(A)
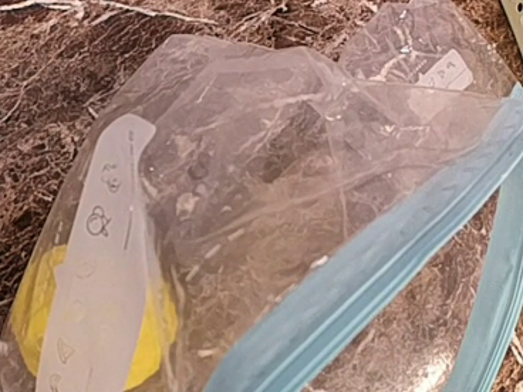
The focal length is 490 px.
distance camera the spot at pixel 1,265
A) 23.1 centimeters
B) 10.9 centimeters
A)
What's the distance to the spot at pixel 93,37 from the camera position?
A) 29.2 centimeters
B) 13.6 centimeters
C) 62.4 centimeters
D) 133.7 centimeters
A)
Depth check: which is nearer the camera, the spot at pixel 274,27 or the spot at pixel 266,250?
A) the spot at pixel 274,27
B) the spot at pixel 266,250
B)
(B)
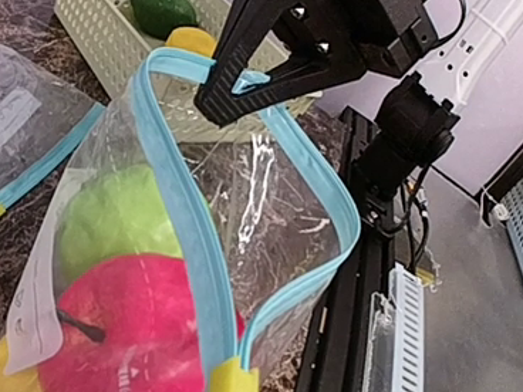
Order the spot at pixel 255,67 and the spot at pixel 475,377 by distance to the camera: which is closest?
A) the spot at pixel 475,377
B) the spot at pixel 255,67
A)
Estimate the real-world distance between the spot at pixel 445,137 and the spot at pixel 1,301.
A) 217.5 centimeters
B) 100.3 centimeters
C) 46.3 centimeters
C)
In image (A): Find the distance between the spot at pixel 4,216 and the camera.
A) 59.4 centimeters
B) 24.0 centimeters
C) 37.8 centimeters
B)
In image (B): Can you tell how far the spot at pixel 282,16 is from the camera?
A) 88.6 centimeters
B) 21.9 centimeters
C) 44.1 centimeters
B)
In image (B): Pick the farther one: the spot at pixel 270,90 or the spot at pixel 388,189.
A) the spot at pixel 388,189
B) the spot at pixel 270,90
A)
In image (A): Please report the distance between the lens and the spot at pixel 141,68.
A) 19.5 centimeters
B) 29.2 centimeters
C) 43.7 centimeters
B)
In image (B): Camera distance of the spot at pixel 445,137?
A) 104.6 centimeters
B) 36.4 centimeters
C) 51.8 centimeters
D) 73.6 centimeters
C)
